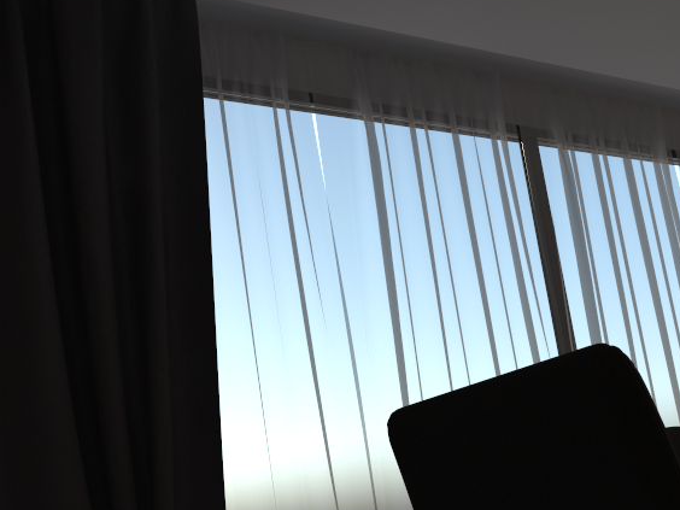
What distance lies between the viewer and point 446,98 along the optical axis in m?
4.42

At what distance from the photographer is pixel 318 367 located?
12.1ft

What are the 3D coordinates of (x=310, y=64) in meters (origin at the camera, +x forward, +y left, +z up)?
(4.07, 0.11, 0.72)

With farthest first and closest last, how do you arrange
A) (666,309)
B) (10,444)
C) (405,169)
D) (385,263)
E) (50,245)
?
(666,309) > (405,169) > (385,263) > (50,245) > (10,444)

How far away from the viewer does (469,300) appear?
13.7ft

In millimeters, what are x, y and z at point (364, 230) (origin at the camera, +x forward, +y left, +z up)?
(4002, -94, 89)

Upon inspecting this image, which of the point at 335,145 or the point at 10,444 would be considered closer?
the point at 10,444

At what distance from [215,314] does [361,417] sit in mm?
636

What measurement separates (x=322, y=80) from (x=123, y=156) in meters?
1.03

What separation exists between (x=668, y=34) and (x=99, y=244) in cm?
229

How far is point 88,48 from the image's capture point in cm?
325

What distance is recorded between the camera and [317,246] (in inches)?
151

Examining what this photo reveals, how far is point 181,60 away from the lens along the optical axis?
3.51 meters

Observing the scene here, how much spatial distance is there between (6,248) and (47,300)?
0.18m

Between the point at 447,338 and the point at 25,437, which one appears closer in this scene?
the point at 25,437

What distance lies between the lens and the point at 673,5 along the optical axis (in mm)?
3796

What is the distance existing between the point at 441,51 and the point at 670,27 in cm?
90

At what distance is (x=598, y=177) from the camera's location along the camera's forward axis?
4.82 m

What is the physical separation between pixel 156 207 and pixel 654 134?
2928mm

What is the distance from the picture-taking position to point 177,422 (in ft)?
10.5

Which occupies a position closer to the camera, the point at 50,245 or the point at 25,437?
the point at 25,437

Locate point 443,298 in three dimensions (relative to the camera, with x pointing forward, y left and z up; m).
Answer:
(4.13, -0.40, -0.17)

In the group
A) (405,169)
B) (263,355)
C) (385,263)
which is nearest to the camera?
(263,355)
